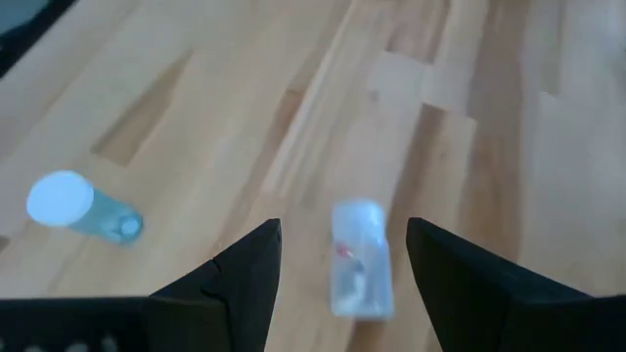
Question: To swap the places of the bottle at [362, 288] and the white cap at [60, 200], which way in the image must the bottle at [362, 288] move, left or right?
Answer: left

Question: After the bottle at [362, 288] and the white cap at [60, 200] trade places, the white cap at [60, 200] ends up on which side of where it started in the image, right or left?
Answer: right

